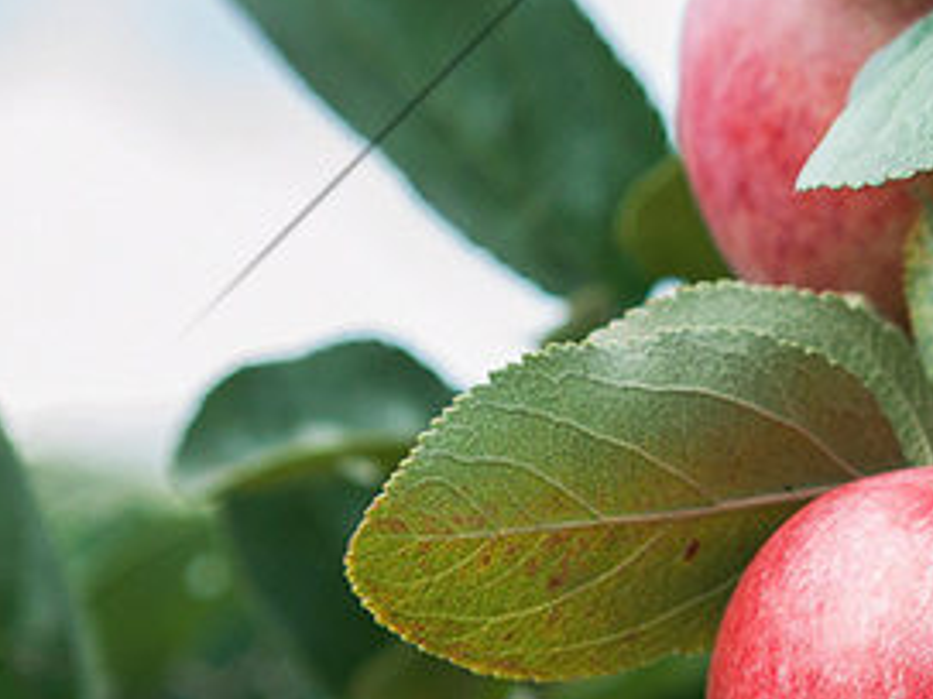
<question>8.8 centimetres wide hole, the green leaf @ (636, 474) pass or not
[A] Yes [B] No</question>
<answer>[A]</answer>
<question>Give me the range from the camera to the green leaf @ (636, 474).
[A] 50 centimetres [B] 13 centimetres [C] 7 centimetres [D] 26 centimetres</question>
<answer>[A]</answer>
